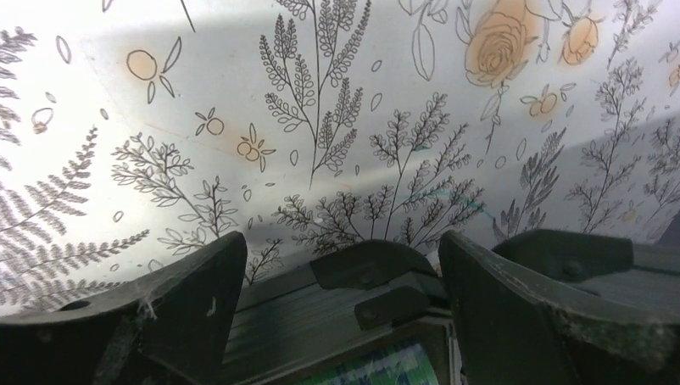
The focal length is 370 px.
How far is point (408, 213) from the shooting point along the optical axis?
17.4cm

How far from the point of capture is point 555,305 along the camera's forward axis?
0.073m

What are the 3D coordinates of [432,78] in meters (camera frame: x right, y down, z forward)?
(0.035, -0.043, 0.137)

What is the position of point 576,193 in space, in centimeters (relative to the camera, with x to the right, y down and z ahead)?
(13.3, 0.1, 20.4)

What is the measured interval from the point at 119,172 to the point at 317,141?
0.069 meters

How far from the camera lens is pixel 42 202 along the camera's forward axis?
0.122 meters

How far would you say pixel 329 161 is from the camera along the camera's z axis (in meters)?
0.145

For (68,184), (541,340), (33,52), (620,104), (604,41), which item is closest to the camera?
(541,340)

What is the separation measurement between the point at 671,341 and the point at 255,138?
4.64 inches

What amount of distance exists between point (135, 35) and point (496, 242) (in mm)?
195

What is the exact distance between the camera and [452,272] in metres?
0.131

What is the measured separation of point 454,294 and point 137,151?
0.388ft

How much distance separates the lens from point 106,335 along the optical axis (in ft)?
0.208

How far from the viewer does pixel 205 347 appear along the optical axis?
10.7 cm

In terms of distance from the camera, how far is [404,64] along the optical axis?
131mm

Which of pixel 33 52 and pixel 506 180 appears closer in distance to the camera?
pixel 33 52

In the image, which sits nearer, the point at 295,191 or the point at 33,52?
the point at 33,52

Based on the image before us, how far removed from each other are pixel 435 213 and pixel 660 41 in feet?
0.403

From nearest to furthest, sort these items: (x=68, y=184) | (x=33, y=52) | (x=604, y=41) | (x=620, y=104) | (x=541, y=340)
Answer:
(x=541, y=340) < (x=33, y=52) < (x=68, y=184) < (x=604, y=41) < (x=620, y=104)

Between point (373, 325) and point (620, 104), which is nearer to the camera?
point (373, 325)

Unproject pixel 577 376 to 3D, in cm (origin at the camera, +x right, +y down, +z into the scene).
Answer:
(4.0, 3.1, 6.1)

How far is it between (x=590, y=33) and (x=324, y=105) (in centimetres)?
11.3

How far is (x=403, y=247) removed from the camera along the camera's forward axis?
15.9cm
